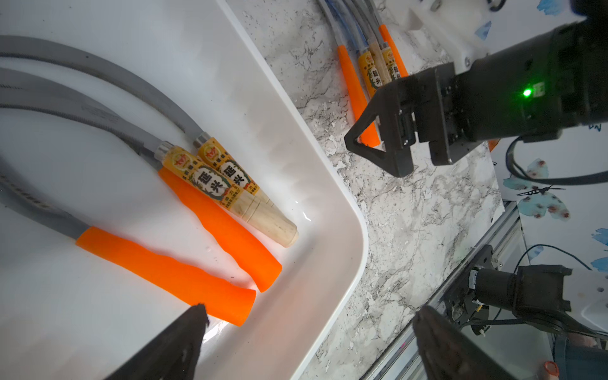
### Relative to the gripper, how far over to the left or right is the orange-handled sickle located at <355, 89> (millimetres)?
Right by 73 mm

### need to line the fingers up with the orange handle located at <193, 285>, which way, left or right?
Left

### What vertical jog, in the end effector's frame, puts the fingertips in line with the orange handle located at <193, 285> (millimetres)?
Down by 65 mm

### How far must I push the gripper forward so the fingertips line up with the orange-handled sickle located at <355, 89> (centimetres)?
27.7 cm

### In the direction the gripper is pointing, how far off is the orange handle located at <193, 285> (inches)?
2.8 in

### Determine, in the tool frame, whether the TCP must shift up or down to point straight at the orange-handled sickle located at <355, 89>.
Up

